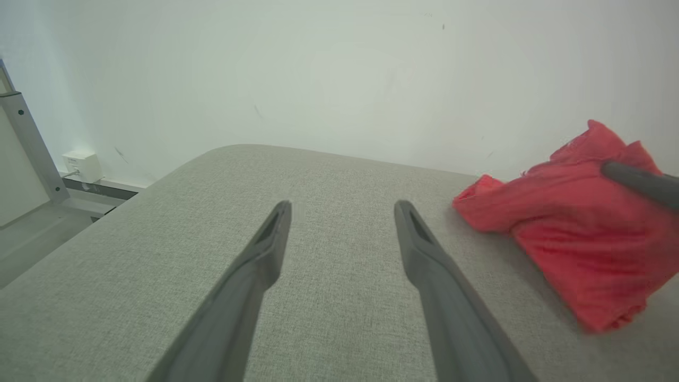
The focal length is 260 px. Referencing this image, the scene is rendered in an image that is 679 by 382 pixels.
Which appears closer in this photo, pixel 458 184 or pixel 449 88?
pixel 458 184

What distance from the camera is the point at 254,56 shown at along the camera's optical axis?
580 millimetres

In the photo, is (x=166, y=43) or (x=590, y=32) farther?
(x=166, y=43)

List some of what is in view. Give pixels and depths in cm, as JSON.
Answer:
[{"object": "garment", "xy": [578, 233], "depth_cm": 21.3}]

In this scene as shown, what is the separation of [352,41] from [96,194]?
0.890 m

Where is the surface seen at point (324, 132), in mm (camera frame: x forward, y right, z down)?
(642, -43, -173)

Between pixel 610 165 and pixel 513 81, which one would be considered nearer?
pixel 610 165

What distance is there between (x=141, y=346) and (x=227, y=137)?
59.7cm

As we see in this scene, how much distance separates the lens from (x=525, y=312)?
21.8 cm

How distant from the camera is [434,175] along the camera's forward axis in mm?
428

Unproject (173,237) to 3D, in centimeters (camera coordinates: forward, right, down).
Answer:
(25.7, -17.2, 3.7)

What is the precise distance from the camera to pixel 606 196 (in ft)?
0.621

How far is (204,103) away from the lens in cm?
64.2

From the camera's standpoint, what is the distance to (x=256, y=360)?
0.172 m

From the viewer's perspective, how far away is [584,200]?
198 millimetres

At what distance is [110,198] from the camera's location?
0.770 m

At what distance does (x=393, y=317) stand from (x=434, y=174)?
29.0 cm

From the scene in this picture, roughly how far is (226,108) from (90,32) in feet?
1.267
